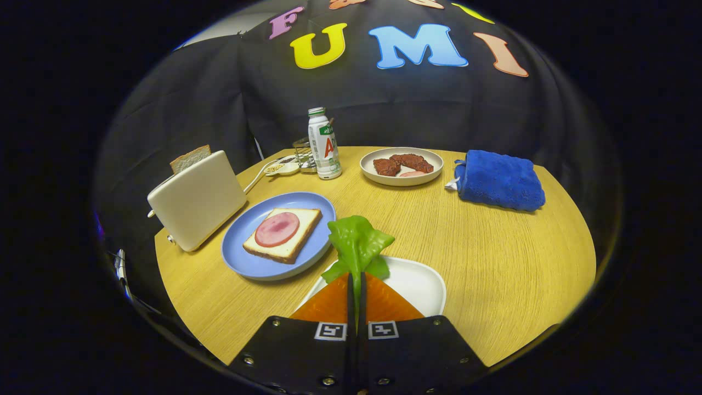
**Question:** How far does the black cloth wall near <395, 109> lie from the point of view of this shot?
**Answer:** 59.1 centimetres.

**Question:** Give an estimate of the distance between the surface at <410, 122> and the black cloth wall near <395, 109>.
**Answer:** 8.2 centimetres.

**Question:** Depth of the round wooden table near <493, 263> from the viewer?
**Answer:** 18.0 centimetres.

